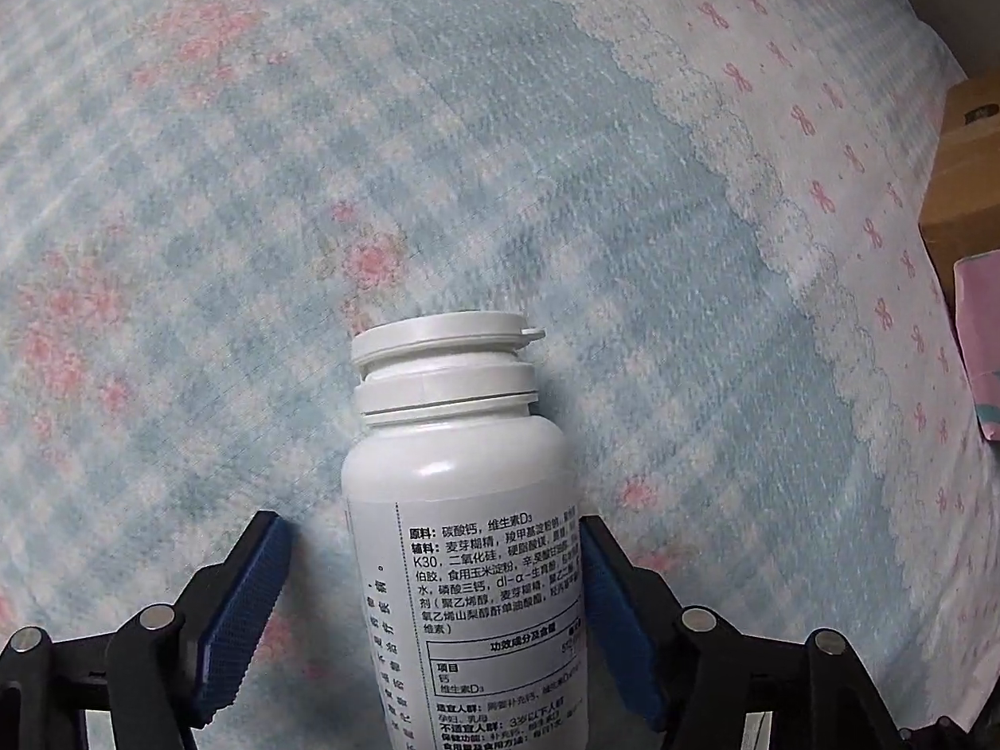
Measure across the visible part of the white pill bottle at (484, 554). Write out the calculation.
Physical size ≈ 4.5 cm
Edges: (359, 578), (580, 537)
Apparent size = √((580 − 359)² + (578 − 537)²) = 225 px
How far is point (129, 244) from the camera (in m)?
0.115
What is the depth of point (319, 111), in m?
0.123
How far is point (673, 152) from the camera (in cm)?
13.6
